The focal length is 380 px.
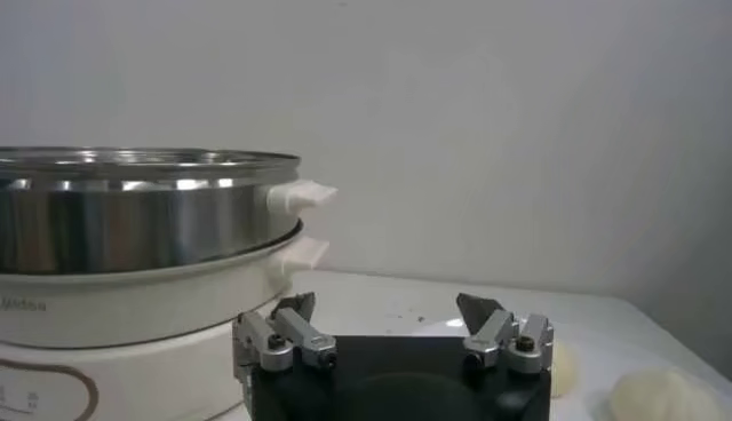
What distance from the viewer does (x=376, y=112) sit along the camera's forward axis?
634 mm

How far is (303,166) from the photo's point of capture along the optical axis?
665 millimetres

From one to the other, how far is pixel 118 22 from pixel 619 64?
82.8 centimetres

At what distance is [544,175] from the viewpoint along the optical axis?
2.039ft

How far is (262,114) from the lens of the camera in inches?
26.00

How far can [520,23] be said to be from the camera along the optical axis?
57.3cm

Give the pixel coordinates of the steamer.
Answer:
(137, 224)

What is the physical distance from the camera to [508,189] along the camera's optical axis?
632mm

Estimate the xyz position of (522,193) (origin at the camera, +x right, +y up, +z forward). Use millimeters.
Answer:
(257, 31, 632)

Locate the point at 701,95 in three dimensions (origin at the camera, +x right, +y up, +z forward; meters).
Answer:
(0.504, 0.177, 0.565)

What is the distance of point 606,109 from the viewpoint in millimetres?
587

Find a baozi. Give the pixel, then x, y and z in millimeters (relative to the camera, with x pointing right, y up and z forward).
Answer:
[658,395], at (262, -166, 338)

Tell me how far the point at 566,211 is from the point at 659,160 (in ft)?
0.517

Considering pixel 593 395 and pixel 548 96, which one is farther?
pixel 548 96

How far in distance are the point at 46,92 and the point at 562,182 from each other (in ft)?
3.072

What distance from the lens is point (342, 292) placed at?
0.619m

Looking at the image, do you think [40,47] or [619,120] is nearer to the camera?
[619,120]

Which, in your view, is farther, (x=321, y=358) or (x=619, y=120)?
(x=619, y=120)

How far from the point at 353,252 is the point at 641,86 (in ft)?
1.755
